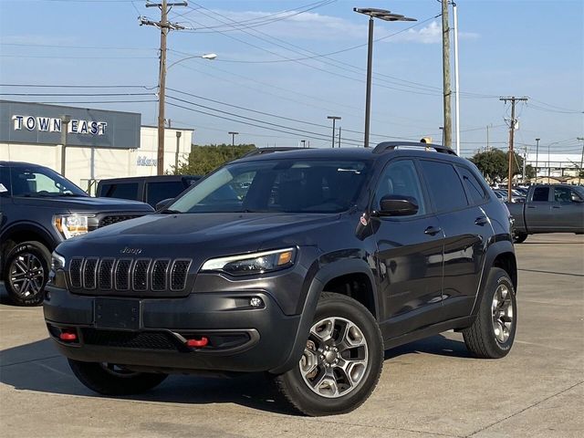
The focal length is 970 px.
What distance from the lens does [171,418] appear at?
248 inches

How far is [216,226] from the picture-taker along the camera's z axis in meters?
6.38

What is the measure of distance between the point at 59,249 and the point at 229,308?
58.1 inches

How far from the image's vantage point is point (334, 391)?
631 cm

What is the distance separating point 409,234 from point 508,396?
4.54 ft

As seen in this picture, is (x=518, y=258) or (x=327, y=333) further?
(x=518, y=258)

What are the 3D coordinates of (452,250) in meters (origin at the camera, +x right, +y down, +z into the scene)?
(1.29, 0.25, 7.78)

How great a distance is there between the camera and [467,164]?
28.9 ft

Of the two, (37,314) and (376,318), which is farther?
(37,314)

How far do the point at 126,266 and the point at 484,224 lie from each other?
3630 millimetres

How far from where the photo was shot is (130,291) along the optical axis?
5.96 meters

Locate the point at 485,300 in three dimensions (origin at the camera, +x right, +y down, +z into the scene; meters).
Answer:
(1.68, 0.71, 8.35)

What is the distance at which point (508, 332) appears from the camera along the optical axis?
8.76 meters

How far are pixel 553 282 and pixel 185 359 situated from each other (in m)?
11.6

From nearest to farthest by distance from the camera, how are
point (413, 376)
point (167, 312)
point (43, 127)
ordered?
point (167, 312)
point (413, 376)
point (43, 127)

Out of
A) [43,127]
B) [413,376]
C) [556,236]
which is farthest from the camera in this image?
[43,127]

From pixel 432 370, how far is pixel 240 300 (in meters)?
2.84

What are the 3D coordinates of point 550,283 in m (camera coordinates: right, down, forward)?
(4.32, 1.07, 16.12)

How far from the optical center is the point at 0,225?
12375mm

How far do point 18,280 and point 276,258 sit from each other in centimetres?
726

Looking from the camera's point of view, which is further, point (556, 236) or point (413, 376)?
point (556, 236)

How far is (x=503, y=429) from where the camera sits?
6031 mm

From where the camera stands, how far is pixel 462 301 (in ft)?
26.0
